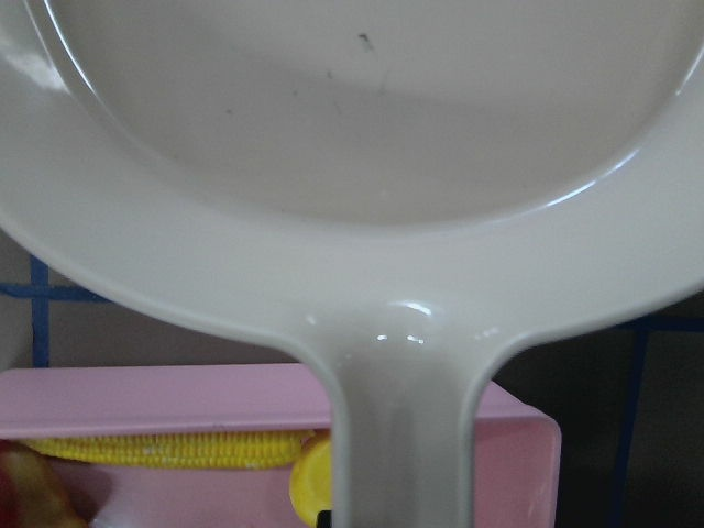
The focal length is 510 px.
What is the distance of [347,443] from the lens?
0.117m

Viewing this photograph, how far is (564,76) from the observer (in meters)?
0.166

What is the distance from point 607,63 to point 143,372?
0.290 meters

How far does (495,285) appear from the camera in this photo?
148mm

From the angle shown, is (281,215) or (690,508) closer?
(281,215)

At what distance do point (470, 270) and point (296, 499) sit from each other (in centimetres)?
22.2

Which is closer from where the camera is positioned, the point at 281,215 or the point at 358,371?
the point at 358,371

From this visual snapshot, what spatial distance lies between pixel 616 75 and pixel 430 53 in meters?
0.061

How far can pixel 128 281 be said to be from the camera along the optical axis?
0.130m

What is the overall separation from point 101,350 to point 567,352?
30.3 cm

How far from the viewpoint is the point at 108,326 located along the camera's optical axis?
0.316 m

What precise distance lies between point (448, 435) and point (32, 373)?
0.292m

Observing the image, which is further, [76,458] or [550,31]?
[76,458]

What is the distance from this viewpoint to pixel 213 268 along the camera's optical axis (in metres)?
0.145

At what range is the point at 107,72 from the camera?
0.162 m

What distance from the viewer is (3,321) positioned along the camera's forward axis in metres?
0.310

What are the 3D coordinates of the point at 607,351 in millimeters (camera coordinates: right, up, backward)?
(174, -58, -349)

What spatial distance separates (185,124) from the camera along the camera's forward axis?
163mm

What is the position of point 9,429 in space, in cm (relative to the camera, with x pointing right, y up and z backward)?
(-18.0, -8.5, -26.6)

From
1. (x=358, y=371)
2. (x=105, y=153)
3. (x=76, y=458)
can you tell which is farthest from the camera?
(x=76, y=458)

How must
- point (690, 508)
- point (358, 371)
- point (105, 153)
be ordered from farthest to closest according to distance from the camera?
point (690, 508), point (105, 153), point (358, 371)

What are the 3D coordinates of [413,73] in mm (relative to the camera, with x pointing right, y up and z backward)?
(20, 63, -166)

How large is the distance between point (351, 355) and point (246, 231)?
0.055 metres
